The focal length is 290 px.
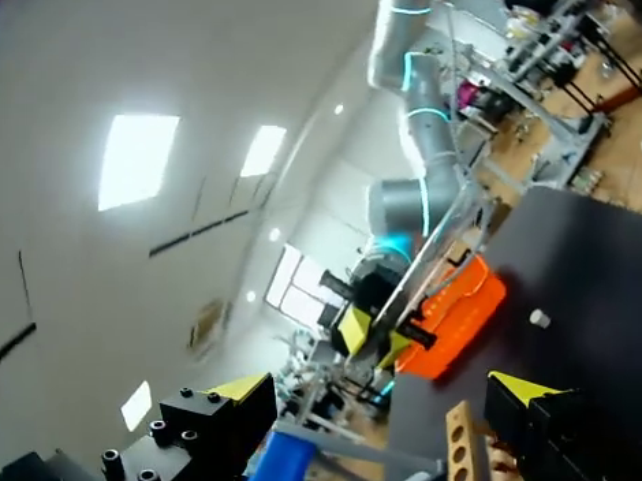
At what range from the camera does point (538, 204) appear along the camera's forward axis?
518mm

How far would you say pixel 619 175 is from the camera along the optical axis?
988 millimetres

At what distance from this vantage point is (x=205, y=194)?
9.014 feet

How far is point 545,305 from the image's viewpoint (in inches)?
13.11

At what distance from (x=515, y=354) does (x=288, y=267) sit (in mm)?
5894

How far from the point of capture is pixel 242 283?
4682mm

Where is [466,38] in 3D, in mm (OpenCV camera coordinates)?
(2472, -4002, 4062)

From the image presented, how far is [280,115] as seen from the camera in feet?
10.48

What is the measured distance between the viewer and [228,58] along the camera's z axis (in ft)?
6.17

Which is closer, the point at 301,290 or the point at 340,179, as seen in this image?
the point at 340,179

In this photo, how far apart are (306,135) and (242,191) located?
1.26 meters

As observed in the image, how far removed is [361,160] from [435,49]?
332.5 centimetres

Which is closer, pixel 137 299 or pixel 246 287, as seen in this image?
pixel 137 299

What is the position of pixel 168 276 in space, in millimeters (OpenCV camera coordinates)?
(-1628, 328, 2754)

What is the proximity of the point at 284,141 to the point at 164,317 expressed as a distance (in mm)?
2634

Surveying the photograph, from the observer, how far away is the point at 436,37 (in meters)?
4.22

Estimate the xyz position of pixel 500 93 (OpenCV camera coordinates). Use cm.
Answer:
(245.8, -226.5, 325.9)

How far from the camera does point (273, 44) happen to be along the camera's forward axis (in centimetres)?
220.0

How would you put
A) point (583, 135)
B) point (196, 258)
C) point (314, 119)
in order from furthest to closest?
point (314, 119) → point (196, 258) → point (583, 135)

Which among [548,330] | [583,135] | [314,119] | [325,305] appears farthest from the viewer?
[325,305]

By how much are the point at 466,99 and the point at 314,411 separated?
558.7 centimetres

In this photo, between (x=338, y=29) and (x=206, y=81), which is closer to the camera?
(x=206, y=81)

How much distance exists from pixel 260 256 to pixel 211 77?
11.321ft
